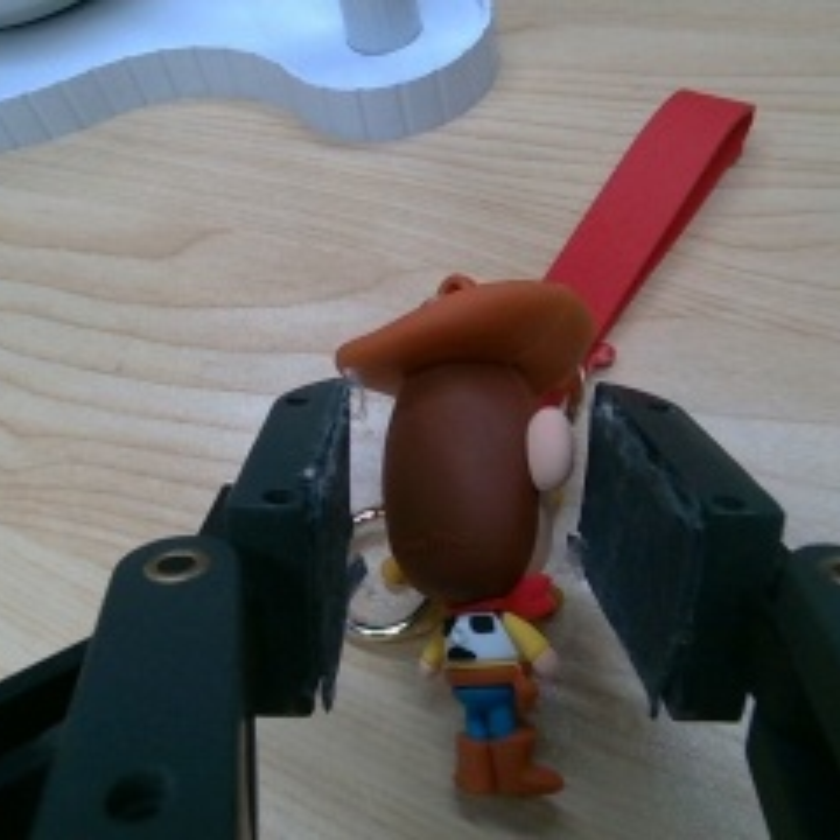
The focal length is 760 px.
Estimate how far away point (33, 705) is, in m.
0.065
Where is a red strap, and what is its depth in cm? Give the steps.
Pixel: (691, 141)
Endpoints: (602, 192), (673, 237)
Span in pixels = √((673 - 602)² + (237 - 192)²) = 84 px
Real span ≈ 1.7 cm
Depth = focal length · real span / span in pixels = 760 · 1.7 / 84 = 15.4 cm
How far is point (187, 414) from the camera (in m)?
0.157
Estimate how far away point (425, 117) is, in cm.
19.3
